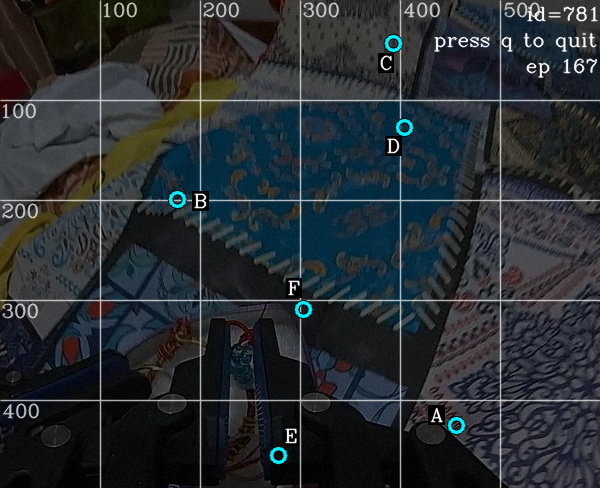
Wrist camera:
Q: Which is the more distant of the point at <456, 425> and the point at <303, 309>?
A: The point at <303, 309>
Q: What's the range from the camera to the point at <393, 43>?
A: Approx. 443 mm
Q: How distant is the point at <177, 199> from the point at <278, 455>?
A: Approx. 197 mm
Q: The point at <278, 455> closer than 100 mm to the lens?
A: Yes
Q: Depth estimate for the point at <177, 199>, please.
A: Approx. 235 mm
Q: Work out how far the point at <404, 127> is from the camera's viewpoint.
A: Approx. 322 mm
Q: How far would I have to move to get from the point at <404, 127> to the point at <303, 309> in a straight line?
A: Approx. 207 mm
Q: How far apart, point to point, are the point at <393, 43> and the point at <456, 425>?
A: Approx. 465 mm
